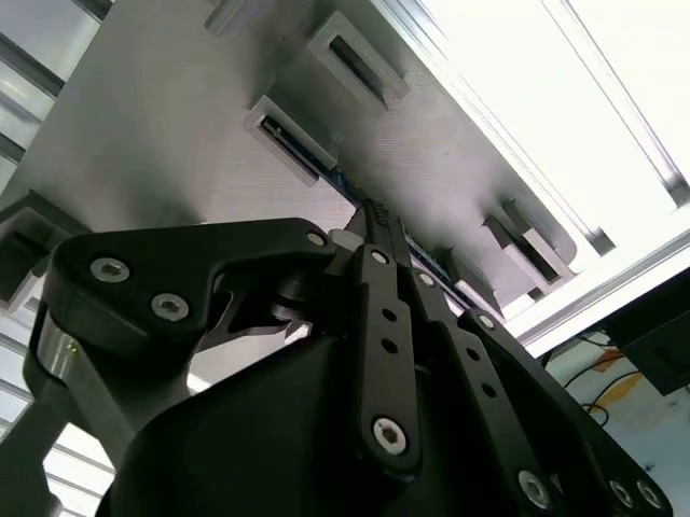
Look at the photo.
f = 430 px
What's nearer the camera in this picture, point x=617, y=303 or point x=291, y=212?
Answer: Should be point x=291, y=212.
Please estimate how far point x=680, y=334 lies from point x=38, y=108. Measure in cm.
Answer: Roughly 107.9 centimeters.
Where along the depth axis is point x=38, y=108, counting from the camera? Measure in cm.
Answer: 18.0 centimeters, roughly.
Looking at this photo, is point x=680, y=334 or point x=449, y=97 farther from where the picture was taken?
Answer: That's point x=680, y=334.
What's the depth to point x=140, y=363? Measure in cm.
Answer: Around 7.3 centimeters.
From this vantage point, how far off is point x=540, y=100? Measure in cm.
Answer: Roughly 17.4 centimeters from the viewpoint.
How far is point x=449, y=97 located from point x=291, y=212? Measure in cm.
Answer: It's about 8.4 centimeters.
Any idea how far point x=617, y=303 is from point x=540, y=100? Measure in cm.
Answer: 12.6 centimeters or so.
